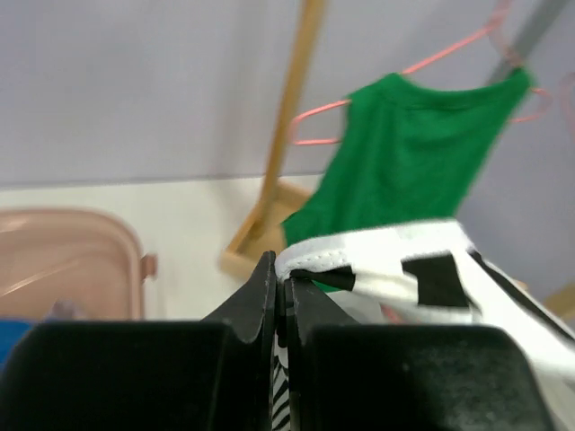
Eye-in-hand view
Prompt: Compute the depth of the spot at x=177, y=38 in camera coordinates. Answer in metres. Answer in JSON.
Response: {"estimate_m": 0.544}

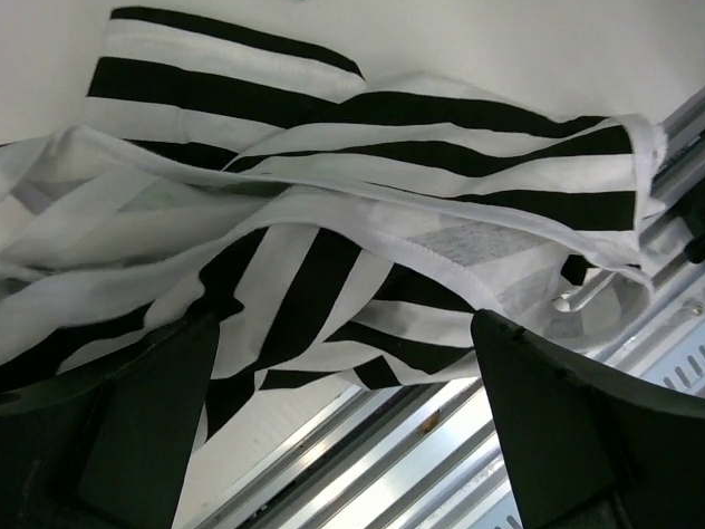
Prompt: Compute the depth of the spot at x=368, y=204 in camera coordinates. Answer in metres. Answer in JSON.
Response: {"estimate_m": 0.184}

